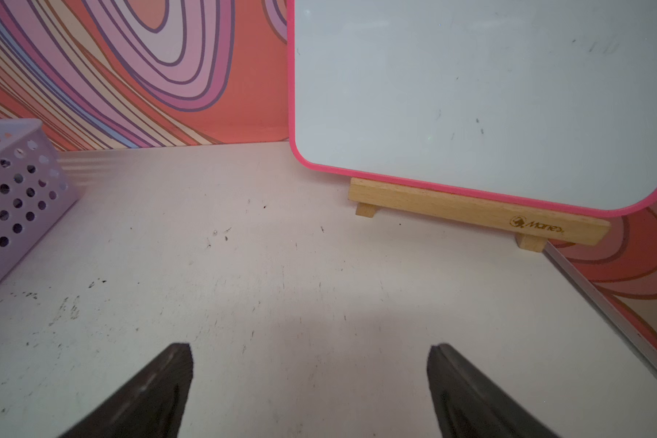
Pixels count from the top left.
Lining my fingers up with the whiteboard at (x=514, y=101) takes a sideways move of 135 millimeters right.
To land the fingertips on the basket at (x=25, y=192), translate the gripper 266 millimeters left, 9 millimeters up and 144 millimeters forward.
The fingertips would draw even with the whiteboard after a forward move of 124 millimeters.
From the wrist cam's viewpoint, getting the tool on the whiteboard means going up.
